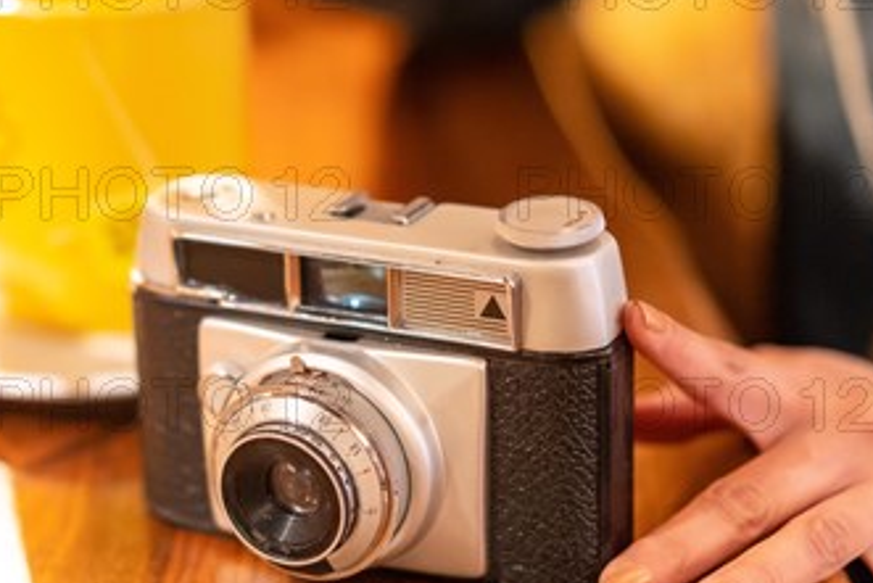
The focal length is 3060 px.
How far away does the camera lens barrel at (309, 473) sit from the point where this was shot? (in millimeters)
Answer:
720
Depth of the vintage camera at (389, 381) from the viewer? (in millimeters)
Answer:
718
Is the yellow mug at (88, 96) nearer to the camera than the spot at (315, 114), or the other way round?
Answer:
yellow mug at (88, 96)
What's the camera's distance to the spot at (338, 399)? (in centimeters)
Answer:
71.4
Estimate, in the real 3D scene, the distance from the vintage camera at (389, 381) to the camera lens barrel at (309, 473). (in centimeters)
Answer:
2.9
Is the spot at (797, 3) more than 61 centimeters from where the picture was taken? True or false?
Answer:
true
